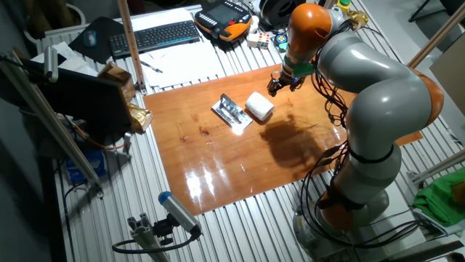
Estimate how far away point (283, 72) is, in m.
1.206
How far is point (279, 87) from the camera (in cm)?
127.0
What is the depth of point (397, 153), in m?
0.814
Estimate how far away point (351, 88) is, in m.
0.856
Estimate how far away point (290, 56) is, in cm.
110.4
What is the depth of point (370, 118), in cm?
70.7
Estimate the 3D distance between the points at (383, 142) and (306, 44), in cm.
40.7
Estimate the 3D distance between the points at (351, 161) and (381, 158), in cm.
10.1
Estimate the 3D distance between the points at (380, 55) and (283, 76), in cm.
43.7
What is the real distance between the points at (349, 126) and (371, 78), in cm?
15.0
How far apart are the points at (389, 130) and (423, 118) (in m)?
0.078
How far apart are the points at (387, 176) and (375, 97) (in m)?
0.239
